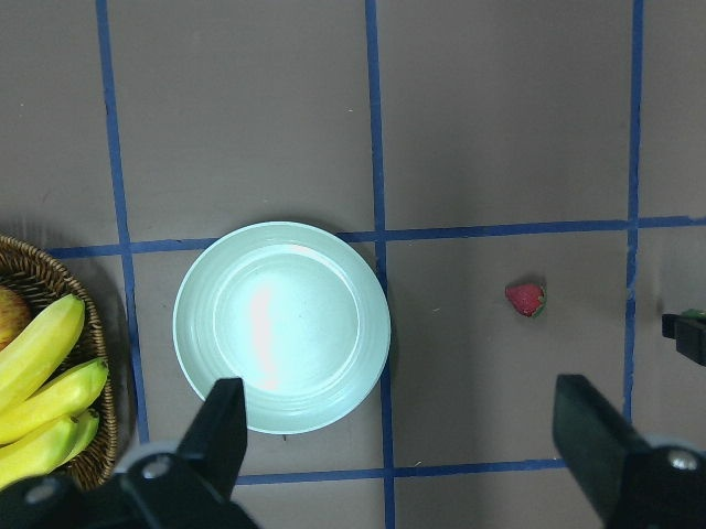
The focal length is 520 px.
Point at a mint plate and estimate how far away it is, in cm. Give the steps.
Pixel: (280, 325)
Endpoints: (190, 269), (375, 384)
Size in the image = √((375 − 190)² + (384 − 269)²) = 218 px
Physical size ≈ 19.8 cm
Depth = focal length × physical size ÷ size in the image = 520 × 19.8 ÷ 218 = 47.2 cm
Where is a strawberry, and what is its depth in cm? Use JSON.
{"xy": [526, 298], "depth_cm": 46.9}
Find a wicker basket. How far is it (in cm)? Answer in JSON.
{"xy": [55, 273], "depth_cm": 45.5}
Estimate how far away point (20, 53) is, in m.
0.460
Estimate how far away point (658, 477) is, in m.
0.095
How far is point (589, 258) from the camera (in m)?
0.491
